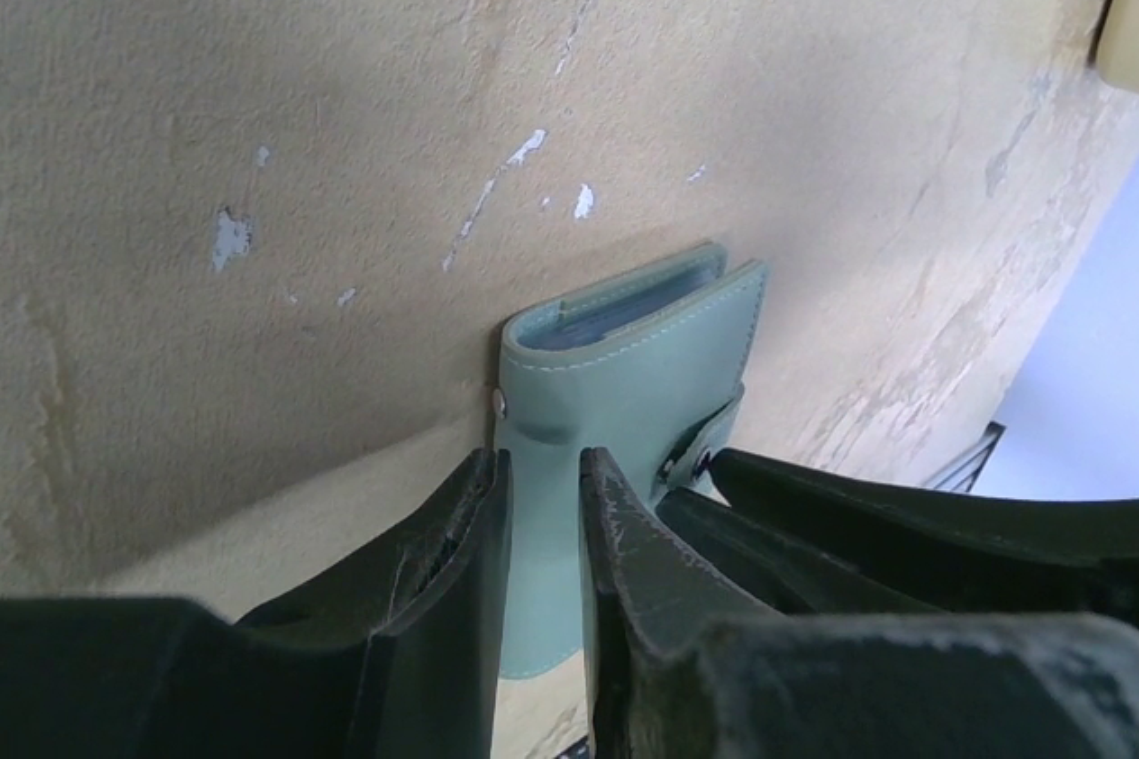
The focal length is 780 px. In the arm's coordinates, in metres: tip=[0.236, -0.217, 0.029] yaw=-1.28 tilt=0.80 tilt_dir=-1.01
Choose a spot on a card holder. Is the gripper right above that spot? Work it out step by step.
Card holder: at (622, 357)
Going straight down, the gripper lands at: (488, 421)
Gap right in the image ≈ 0.024 m
Gap up in the image ≈ 0.012 m
Image right, in the arm's axes = (cos(yaw), sin(yaw)) = (cos(-1.28), sin(-1.28)) = (0.287, -0.958)
Image up, in the arm's axes = (-sin(yaw), cos(yaw)) = (0.958, 0.287)
Move = gap right · image right + gap up · image up = 0.024 · (0.287, -0.958) + 0.012 · (0.958, 0.287) = (0.018, -0.020) m
Target = tip + move = (0.236, -0.217) + (0.018, -0.020) = (0.254, -0.237) m
Length of the move = √(0.018² + (-0.020)²) = 0.027 m
Lined up (within 0.02 m)? 0.027 ≥ 0.02, so no
